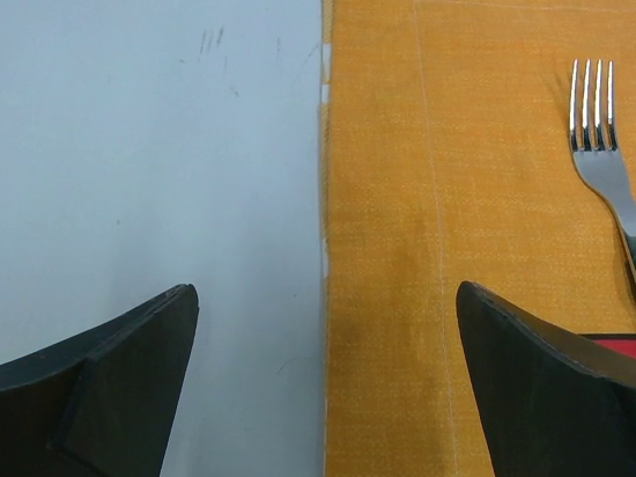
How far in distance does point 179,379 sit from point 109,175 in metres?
0.119

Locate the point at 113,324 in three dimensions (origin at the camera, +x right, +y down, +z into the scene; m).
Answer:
(-0.048, 0.020, 0.106)

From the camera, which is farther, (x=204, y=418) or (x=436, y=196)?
(x=436, y=196)

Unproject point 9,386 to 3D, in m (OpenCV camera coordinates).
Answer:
(-0.047, 0.022, 0.068)

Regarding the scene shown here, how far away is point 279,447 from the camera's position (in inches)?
6.49

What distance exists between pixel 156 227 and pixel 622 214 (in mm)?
209

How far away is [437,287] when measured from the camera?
0.615 feet

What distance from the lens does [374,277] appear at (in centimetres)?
19.0

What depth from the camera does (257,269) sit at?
193mm

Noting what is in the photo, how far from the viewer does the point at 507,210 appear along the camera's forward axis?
0.203m

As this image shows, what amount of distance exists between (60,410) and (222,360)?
4.08 inches

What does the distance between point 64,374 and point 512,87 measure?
0.236 meters

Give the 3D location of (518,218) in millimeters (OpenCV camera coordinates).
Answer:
(90, -9, 201)

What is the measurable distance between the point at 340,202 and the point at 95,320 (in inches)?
4.49

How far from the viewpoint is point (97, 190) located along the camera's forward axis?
20.8cm

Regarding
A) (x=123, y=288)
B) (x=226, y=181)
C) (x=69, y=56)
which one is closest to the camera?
(x=123, y=288)

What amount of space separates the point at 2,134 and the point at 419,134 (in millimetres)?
203

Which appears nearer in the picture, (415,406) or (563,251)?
(415,406)

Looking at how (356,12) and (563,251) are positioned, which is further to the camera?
(356,12)

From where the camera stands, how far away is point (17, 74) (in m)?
0.235

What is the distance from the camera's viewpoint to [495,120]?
22.4cm

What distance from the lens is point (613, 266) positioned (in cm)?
19.4

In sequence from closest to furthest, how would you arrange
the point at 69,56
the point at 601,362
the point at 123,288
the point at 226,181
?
the point at 601,362 → the point at 123,288 → the point at 226,181 → the point at 69,56
